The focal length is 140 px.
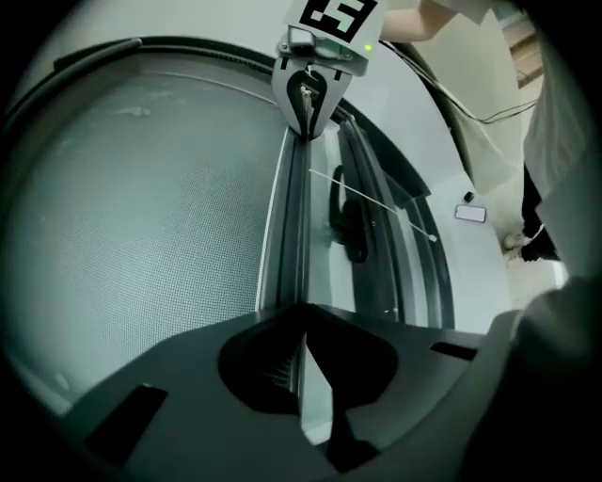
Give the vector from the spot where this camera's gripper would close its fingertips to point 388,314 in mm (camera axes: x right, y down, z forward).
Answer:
(113, 53, 56)

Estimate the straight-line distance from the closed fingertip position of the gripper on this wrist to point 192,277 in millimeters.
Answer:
125

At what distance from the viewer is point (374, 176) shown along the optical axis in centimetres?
25.3

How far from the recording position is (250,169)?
0.208 metres

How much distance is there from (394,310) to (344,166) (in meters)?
0.320

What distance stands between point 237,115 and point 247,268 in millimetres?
314

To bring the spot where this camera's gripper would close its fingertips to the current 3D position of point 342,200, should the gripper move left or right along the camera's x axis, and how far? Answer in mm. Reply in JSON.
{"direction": "right", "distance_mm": 73}

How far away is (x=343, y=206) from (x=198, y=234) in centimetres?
22.8

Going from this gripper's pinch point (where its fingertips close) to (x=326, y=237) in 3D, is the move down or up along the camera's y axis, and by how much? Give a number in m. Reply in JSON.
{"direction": "up", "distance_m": 0.055}

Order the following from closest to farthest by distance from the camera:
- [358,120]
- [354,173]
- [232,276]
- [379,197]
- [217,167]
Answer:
[232,276] → [217,167] → [379,197] → [354,173] → [358,120]

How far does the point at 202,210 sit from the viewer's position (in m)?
0.156

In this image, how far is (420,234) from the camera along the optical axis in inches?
25.91

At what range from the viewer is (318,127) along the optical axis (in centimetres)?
16.2

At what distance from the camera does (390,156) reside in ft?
1.683

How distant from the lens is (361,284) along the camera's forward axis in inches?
8.30

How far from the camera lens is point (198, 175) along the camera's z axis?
0.163 meters

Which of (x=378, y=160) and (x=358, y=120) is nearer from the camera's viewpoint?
(x=358, y=120)

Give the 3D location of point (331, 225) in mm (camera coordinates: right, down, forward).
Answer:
(50, -22, 230)

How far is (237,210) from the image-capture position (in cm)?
17.9

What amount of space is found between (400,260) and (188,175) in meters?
0.340

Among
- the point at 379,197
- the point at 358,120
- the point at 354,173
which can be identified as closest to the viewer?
the point at 379,197

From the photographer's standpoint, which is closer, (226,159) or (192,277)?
(192,277)

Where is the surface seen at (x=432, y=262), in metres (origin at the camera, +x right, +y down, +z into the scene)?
(0.683, 0.122, 0.582)

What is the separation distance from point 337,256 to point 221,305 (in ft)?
0.584

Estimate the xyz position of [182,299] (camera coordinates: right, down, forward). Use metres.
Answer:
(-0.123, 0.063, 0.114)

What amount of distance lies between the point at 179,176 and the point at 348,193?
11.58 inches
